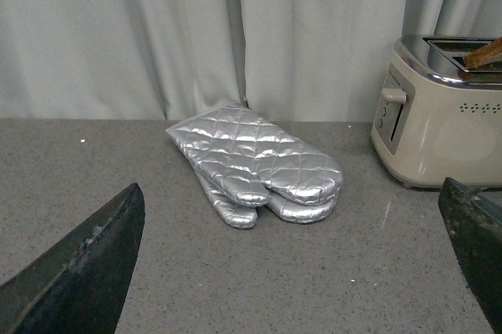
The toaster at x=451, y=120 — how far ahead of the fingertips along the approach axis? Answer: 307 mm.
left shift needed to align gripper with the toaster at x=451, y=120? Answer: No.
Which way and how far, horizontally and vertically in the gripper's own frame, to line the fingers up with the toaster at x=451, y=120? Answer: Right 238 mm, down 148 mm.
